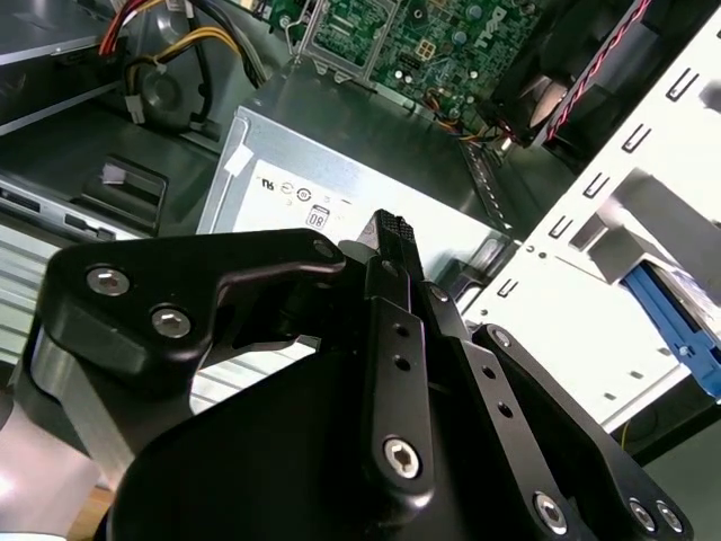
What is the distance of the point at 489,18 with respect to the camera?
0.283 m

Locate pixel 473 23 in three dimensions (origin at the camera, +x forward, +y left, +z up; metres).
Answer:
(0.285, -0.074, 0.158)

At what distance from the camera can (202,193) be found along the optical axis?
298 mm

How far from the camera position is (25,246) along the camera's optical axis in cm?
22.1

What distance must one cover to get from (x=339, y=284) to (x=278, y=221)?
0.110 m

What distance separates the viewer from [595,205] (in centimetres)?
18.6

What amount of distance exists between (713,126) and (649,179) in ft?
0.173

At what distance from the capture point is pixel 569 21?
0.659 ft

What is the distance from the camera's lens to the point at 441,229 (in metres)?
0.213

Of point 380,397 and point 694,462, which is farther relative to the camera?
point 694,462

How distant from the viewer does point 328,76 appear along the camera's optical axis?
0.291 meters

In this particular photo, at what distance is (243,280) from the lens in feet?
0.302

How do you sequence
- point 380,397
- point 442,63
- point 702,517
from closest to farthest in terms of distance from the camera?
point 380,397 < point 442,63 < point 702,517

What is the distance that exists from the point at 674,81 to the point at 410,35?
0.176 metres

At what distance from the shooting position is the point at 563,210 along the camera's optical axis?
0.188 m

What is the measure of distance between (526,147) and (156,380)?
0.178 meters

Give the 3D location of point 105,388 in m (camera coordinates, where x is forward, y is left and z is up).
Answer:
(0.067, 0.039, -0.018)

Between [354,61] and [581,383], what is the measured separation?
1.351ft

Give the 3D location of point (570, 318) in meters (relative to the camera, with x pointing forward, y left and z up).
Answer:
(0.439, -0.209, -0.049)

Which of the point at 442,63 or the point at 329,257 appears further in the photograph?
the point at 442,63

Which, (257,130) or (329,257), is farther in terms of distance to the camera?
(257,130)

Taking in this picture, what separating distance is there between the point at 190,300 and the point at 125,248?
0.017 meters

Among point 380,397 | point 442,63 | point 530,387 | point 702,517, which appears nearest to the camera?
point 380,397
